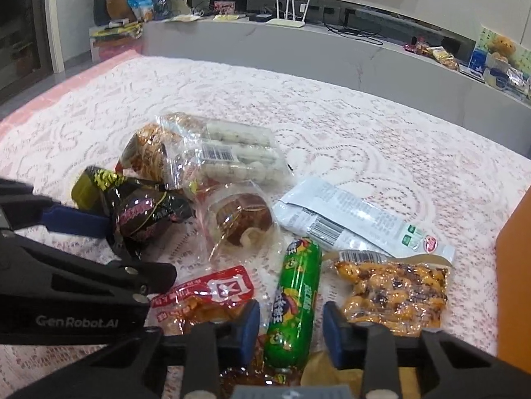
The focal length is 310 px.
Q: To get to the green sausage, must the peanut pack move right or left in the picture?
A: left
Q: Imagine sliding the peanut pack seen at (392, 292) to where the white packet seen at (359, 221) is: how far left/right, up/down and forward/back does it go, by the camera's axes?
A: left: 0.008 m; up: 0.041 m; forward: 0.053 m
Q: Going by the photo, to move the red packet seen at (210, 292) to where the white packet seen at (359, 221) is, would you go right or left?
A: right
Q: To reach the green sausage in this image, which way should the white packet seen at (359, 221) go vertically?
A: down
